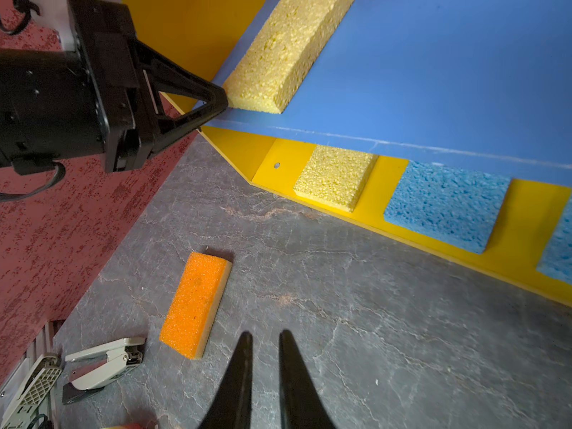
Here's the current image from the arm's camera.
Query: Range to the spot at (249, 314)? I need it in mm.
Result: 290 mm
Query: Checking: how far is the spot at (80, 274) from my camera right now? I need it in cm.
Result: 50.4 cm
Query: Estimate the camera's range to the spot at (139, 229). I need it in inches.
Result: 18.7 in
